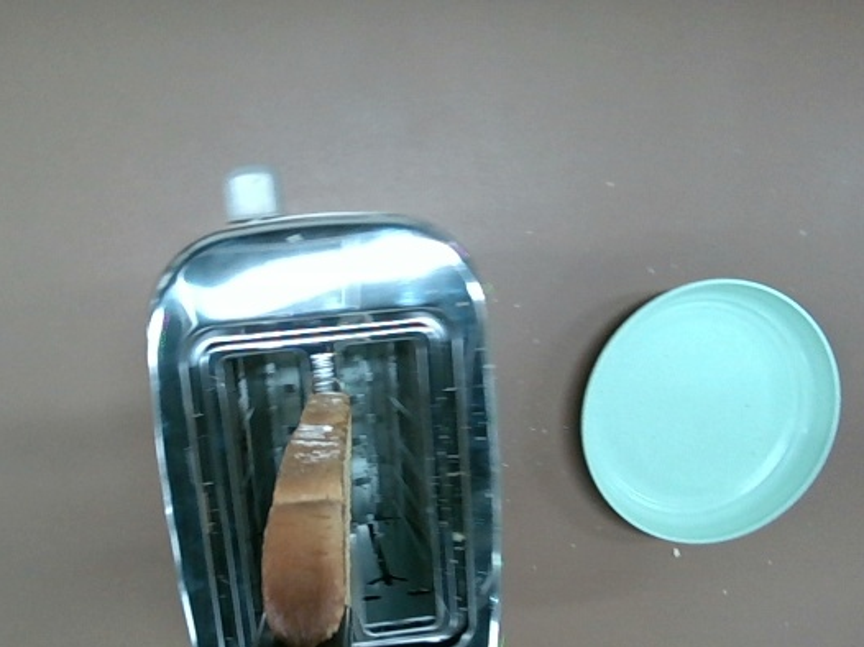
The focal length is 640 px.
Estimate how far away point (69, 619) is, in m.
0.47
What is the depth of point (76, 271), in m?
0.44
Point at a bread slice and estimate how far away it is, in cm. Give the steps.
Position in the image: (304, 567)
Edges: (269, 522), (347, 523)
Size in the image = sqrt((347 - 269)**2 + (523 - 522)**2) = 78 px
Physical size ~ 1.8 cm
Distance from the camera = focal length * physical size / size in the image = 640 * 1.8 / 78 = 14.8 cm
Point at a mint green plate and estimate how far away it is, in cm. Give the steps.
Position in the image: (710, 414)
Edges: (711, 279), (711, 541)
Size in the image = 541 - 279 = 262 px
Physical size ~ 19.9 cm
Distance from the camera = focal length * physical size / size in the image = 640 * 19.9 / 262 = 48.6 cm
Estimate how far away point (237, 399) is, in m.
0.28
